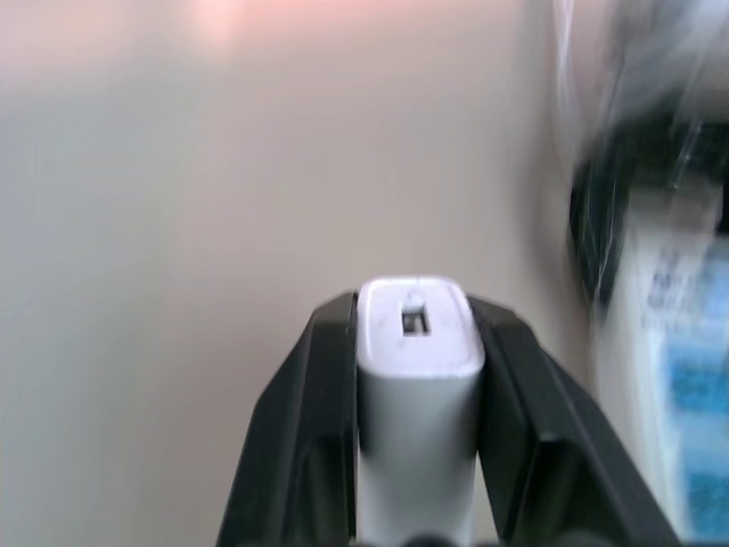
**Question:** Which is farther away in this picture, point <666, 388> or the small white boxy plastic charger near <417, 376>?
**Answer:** point <666, 388>

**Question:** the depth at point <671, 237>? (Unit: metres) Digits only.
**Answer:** 0.183

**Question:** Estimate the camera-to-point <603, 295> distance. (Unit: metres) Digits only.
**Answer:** 0.199

